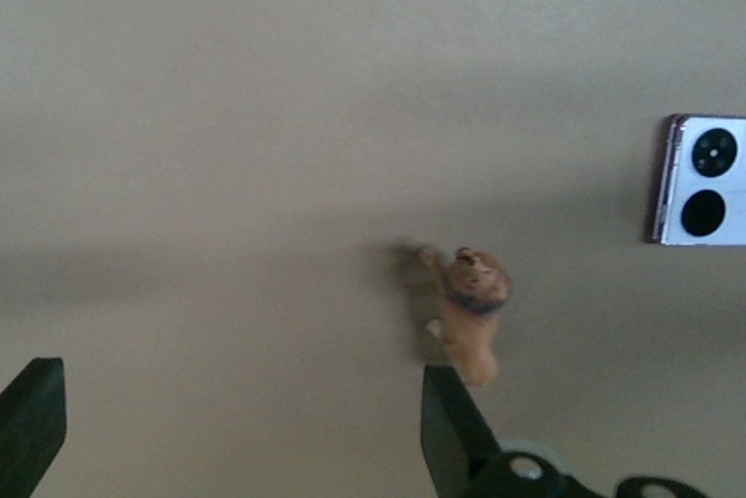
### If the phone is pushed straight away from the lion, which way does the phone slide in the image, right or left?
right

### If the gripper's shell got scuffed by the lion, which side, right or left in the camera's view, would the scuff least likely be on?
left

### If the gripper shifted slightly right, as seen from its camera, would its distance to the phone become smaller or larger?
smaller

